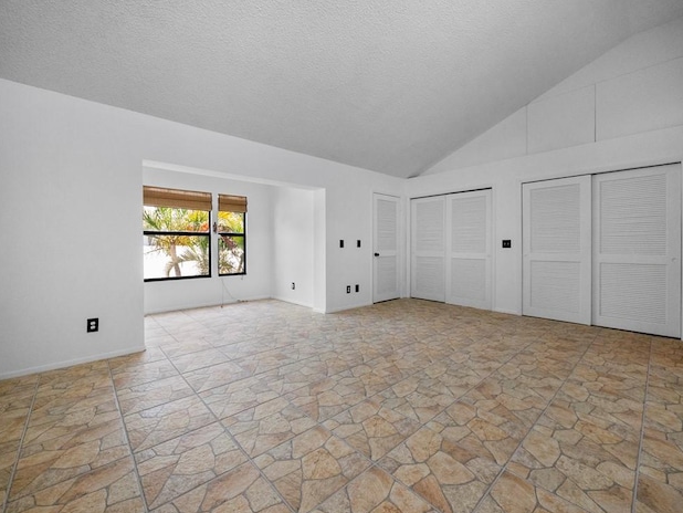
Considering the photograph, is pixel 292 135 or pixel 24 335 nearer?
pixel 24 335

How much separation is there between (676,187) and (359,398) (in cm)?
432

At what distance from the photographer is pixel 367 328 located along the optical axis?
13.1ft

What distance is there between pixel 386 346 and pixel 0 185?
379 centimetres

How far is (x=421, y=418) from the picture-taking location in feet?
6.50

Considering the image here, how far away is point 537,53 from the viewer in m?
3.63

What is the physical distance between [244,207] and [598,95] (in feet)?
18.9

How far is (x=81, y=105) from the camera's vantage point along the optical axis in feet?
9.15

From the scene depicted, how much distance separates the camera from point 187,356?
307cm

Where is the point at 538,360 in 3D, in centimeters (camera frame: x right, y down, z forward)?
(188, 100, 291)

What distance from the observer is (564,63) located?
3.97 meters

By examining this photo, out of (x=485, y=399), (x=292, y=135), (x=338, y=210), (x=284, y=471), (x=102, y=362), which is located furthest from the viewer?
(x=338, y=210)

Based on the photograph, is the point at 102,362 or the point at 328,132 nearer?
the point at 102,362

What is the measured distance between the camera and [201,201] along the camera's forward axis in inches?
211

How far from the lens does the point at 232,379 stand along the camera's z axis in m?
2.54

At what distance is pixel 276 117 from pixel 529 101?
3.81m

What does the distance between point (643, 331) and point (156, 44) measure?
5.98 meters

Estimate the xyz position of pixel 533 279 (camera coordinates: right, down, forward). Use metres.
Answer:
(2.90, 0.34, 4.59)

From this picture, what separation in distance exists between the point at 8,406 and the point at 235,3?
336 cm

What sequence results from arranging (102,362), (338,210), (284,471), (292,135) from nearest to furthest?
(284,471) < (102,362) < (292,135) < (338,210)

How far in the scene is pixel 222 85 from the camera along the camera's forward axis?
9.76 feet

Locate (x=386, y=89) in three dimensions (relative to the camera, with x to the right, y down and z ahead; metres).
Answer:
(0.53, -1.97, 3.54)

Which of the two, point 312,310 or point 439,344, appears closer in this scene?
point 439,344
